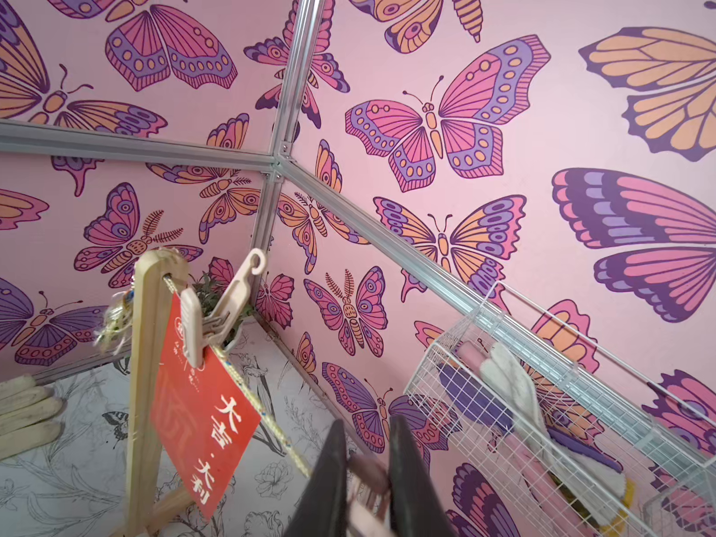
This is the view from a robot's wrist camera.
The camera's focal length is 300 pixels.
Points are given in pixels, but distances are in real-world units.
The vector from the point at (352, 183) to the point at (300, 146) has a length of 16.7cm.
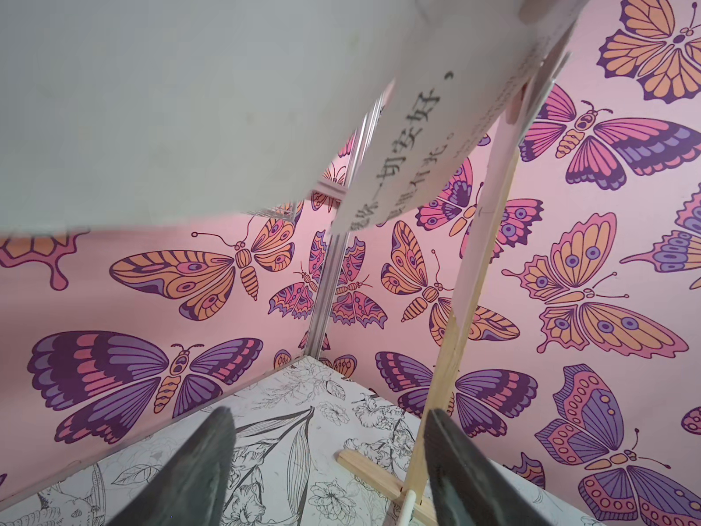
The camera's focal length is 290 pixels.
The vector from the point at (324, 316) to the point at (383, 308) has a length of 16.4cm.
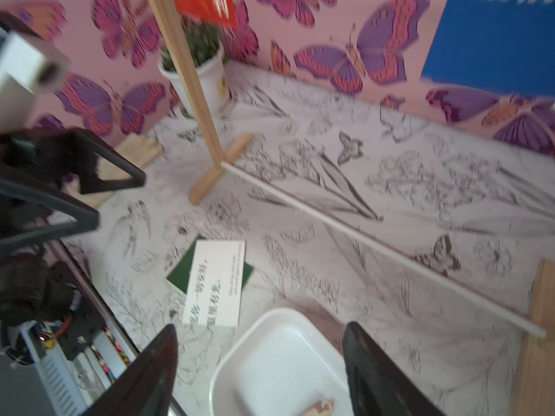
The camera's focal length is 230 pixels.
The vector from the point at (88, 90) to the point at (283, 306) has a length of 66.8cm.
